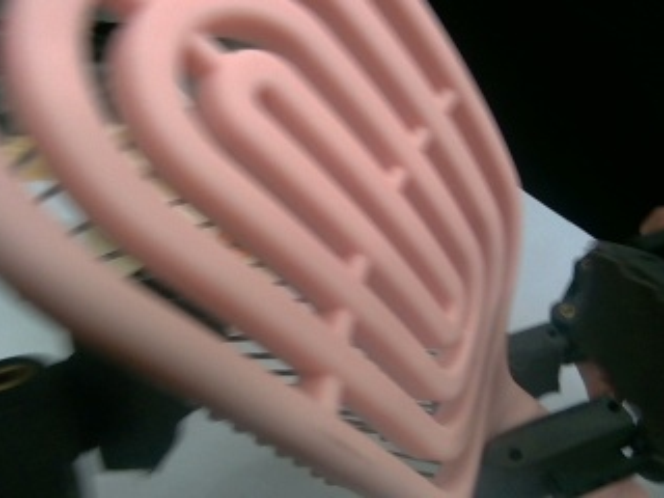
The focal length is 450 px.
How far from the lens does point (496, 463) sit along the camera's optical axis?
8.3cm

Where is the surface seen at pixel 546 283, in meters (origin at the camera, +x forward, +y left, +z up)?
(0.378, -0.186, -0.030)

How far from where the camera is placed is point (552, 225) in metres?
0.426

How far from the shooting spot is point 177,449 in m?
0.221

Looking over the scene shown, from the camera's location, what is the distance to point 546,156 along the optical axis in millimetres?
1044

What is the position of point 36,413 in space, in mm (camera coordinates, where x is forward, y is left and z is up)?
(68, 43, -24)

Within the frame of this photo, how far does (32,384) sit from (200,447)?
0.572 feet

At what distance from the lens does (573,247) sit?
41.1 cm

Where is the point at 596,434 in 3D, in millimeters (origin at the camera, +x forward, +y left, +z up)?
(82, -50, -35)

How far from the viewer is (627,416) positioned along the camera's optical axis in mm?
83

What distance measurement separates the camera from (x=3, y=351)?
0.239m

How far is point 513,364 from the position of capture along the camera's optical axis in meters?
0.103

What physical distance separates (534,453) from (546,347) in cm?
3.0

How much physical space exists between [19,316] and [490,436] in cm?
26.3

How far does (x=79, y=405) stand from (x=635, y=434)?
0.100m

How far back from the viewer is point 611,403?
0.085 metres
